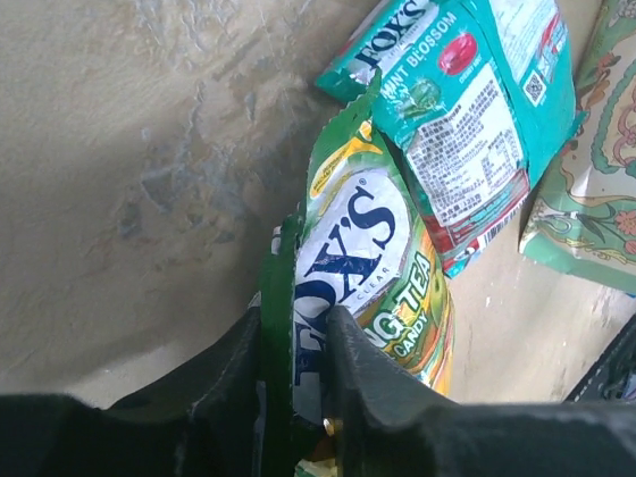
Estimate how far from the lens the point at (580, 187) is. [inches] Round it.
Looks like 11 in.
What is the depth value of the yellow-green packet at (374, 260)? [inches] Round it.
It's 6 in away.
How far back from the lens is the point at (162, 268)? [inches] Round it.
About 6 in from the camera.
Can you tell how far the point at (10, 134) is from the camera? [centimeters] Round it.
It's about 11 cm away.
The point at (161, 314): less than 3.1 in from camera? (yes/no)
No.
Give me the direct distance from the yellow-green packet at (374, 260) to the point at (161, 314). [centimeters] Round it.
They're about 7 cm apart.
